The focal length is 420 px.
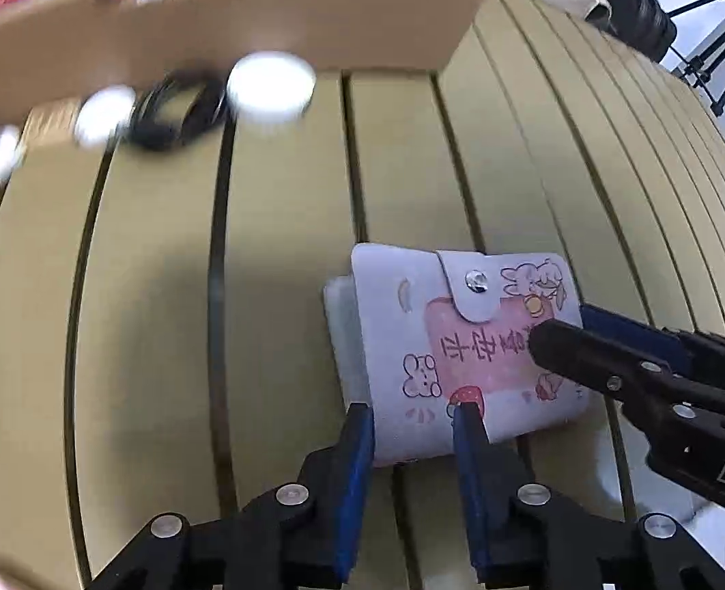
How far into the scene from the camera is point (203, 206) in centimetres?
16.4

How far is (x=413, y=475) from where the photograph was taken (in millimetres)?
143

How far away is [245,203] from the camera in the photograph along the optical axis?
0.553ft

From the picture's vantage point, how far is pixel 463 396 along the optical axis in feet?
0.416

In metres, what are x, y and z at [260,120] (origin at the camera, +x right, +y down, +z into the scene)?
(-0.049, -0.081, 0.182)

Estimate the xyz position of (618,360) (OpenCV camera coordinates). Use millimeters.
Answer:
(81, 21, 116)

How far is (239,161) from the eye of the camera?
0.576 feet

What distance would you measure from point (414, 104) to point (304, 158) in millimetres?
82

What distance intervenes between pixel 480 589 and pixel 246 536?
0.120 metres

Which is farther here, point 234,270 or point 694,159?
point 694,159

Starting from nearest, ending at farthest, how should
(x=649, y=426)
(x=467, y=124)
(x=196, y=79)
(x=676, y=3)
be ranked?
(x=649, y=426) < (x=196, y=79) < (x=467, y=124) < (x=676, y=3)

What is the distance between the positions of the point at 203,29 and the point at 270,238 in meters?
0.106

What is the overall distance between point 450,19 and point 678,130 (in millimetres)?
356

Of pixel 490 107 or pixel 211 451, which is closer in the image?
pixel 211 451

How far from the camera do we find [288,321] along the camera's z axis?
0.505 ft

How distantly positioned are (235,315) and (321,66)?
0.467 ft

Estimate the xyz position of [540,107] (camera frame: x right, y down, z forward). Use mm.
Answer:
(125, -138, 265)

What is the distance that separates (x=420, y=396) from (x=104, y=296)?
0.399ft

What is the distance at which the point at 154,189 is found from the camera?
0.528 ft

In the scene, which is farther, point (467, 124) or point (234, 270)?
point (467, 124)

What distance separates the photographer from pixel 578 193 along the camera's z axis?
238 millimetres

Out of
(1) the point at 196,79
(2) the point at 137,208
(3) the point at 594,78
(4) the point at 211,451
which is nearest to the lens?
(4) the point at 211,451

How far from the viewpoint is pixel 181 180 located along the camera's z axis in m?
0.166
